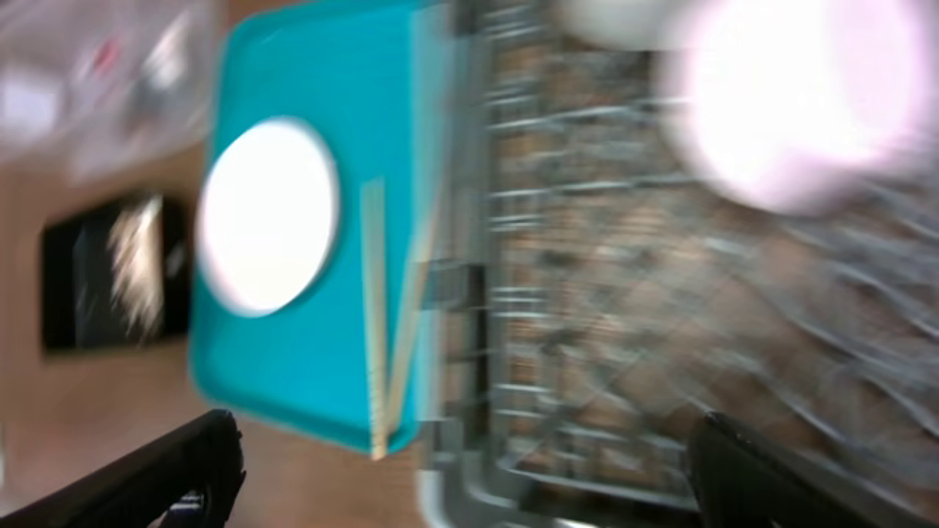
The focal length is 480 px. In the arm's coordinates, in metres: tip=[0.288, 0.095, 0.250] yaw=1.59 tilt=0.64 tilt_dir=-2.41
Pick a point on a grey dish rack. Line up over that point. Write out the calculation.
Grey dish rack: at (653, 307)
Spot straight below the gripper: (629, 330)
Offset right in the image ≈ 0.015 m
Offset up in the image ≈ 0.016 m
Image right, in the arm's axes = (cos(yaw), sin(yaw)) = (cos(1.59), sin(1.59)) = (-0.019, 1.000)
Image up, in the arm's axes = (-sin(yaw), cos(yaw)) = (-1.000, -0.019)
Move = offset right × image right + offset up × image up = 0.015 × (-0.019, 1.000) + 0.016 × (-1.000, -0.019) = (-0.016, 0.015) m
Goal = tip + move = (0.288, 0.095) + (-0.016, 0.015) = (0.272, 0.110) m
Distance to move = √((-0.016)² + 0.015²) = 0.022 m
Lined up before moving (within 0.02 m)? 0.022 ≥ 0.02, so no
